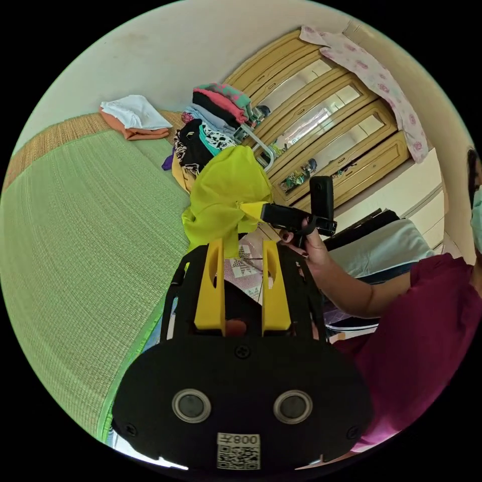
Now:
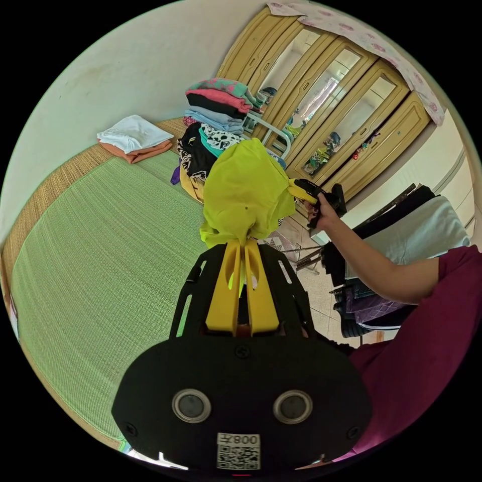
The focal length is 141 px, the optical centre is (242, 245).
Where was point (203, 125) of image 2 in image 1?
[203, 123]
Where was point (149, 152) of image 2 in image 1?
[146, 134]
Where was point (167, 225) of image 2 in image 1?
[153, 206]
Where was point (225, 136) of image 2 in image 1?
[224, 138]
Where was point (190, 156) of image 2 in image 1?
[185, 148]
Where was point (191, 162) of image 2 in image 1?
[185, 154]
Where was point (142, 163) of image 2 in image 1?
[137, 143]
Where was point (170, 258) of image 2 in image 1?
[152, 239]
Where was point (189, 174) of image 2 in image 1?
[181, 164]
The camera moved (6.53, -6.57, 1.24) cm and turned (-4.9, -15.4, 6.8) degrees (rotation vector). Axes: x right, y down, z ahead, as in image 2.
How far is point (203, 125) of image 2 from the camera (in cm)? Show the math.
In image 1: (203, 123)
Lens distortion: too large to triangulate
Depth: about 52.9 cm
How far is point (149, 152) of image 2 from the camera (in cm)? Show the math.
In image 1: (146, 134)
Lens distortion: too large to triangulate
Depth: about 51.9 cm
